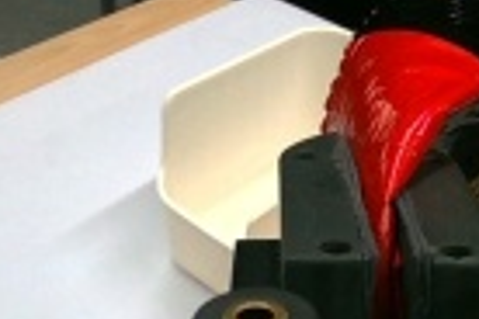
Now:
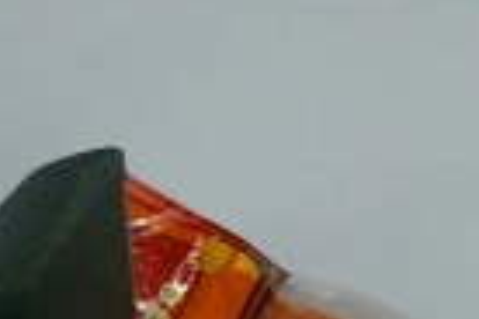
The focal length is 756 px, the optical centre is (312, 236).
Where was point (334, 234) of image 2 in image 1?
out of view
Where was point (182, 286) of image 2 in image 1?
out of view
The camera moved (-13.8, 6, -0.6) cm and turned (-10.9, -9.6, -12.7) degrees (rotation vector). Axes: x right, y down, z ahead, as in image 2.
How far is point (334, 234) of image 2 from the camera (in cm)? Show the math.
Same point in image 1: out of view, so can't triangulate
Depth ~ 29.7 cm
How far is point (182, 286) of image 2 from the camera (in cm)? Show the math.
Same point in image 1: out of view, so can't triangulate
Depth ~ 26.2 cm
